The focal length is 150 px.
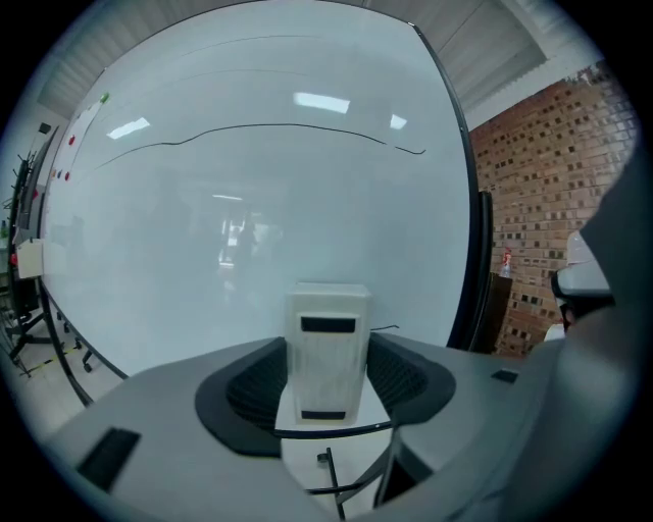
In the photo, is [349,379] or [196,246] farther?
[196,246]

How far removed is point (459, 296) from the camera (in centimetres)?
14.0

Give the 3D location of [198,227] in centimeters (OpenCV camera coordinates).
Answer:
(-10.2, -2.5, 10.2)

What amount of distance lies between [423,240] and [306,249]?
4.24 inches

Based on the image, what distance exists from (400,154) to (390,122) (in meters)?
0.039

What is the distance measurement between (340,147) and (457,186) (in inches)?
5.49

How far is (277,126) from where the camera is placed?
106mm

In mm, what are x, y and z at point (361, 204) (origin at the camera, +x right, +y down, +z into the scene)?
(30, -44, 119)

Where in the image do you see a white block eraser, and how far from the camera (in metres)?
(328, 351), 0.083 metres

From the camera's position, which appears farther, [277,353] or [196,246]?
[196,246]

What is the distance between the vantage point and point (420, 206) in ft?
0.416

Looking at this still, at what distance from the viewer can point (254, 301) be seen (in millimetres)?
112

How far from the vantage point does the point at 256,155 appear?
105 mm

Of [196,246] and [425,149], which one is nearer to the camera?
[196,246]

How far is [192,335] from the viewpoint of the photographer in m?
0.104

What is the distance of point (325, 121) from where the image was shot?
0.111 meters

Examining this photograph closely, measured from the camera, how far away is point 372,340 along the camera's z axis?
0.084m

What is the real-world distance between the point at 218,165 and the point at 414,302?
212 millimetres
